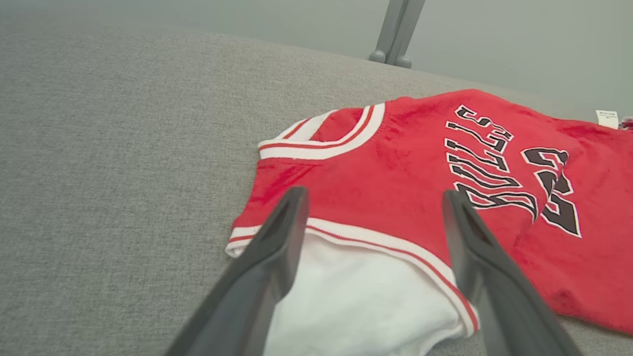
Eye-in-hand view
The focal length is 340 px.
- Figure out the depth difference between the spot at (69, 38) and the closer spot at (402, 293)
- 165 mm
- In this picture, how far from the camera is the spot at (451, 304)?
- 162 mm
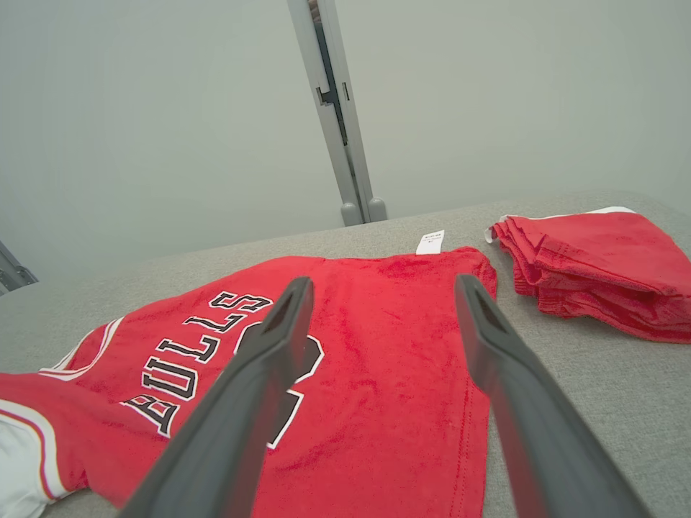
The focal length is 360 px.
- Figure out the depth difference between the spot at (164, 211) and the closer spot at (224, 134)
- 122 mm
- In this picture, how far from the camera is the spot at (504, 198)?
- 819 mm
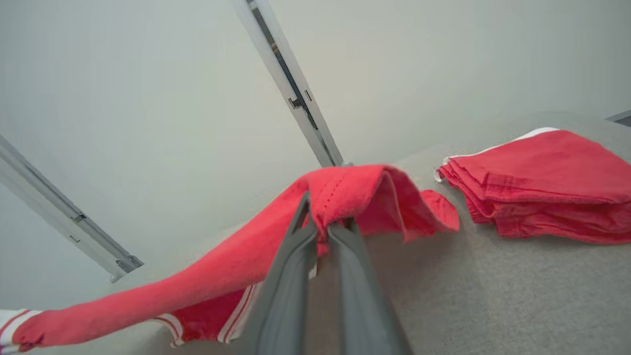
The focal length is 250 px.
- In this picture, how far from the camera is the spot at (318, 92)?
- 722 mm
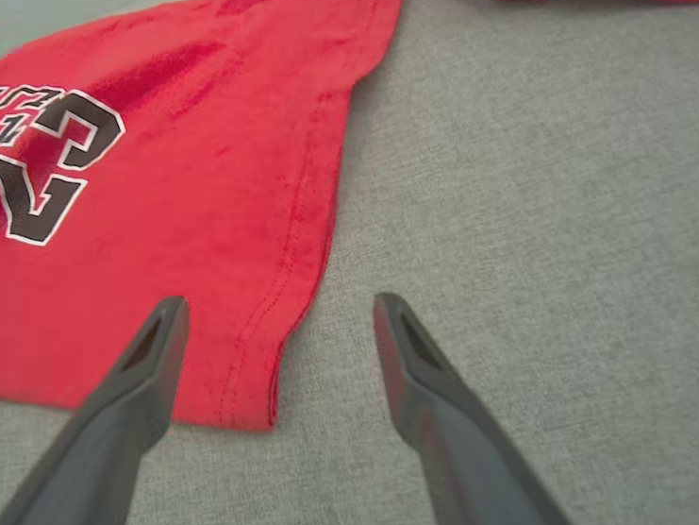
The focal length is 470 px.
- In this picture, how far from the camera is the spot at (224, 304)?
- 176 mm
